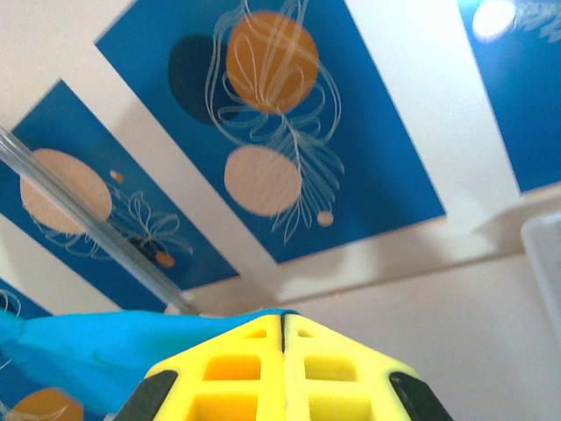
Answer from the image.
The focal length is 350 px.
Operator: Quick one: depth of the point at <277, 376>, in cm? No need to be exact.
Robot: around 6 cm
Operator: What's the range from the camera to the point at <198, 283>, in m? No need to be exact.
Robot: around 1.02 m
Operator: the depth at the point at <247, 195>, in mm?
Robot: around 759 mm
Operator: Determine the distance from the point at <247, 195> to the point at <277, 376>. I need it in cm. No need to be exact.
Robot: around 70 cm
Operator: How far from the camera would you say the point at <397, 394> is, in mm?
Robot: around 57 mm
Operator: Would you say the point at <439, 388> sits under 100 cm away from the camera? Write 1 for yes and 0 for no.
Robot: 1
